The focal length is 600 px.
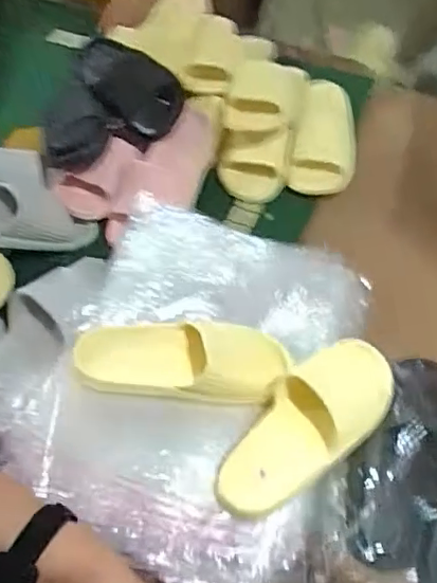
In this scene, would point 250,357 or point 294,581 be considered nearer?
point 294,581

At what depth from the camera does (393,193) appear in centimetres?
120.3

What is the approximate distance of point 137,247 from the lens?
0.795m

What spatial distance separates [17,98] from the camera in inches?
40.28

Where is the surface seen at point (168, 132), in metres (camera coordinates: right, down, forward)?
(-0.072, -0.230, 0.905)

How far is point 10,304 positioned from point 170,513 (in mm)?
334

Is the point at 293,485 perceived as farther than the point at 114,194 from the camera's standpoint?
No

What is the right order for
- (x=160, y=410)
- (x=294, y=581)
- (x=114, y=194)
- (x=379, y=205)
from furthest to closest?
(x=379, y=205) > (x=114, y=194) > (x=160, y=410) > (x=294, y=581)

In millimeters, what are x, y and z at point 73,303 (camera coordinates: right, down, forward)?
(-178, 15, 758)

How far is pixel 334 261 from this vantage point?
2.630 feet

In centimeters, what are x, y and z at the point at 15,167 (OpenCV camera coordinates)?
(-30.1, -18.2, 93.2)

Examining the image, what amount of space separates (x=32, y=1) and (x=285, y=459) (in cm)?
99.6

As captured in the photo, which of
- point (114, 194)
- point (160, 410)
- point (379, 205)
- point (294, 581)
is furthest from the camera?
point (379, 205)

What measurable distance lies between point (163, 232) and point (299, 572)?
1.465 feet

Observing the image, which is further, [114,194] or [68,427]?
[114,194]

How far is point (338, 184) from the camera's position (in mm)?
931

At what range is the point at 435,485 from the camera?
25.31 inches

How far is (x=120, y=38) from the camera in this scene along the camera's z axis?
40.03 inches

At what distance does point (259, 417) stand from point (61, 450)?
0.723 ft

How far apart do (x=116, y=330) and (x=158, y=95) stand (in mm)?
402

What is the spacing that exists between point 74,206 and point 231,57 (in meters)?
0.330

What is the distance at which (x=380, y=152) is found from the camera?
115.0 cm

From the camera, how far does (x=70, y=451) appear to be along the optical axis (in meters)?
0.660
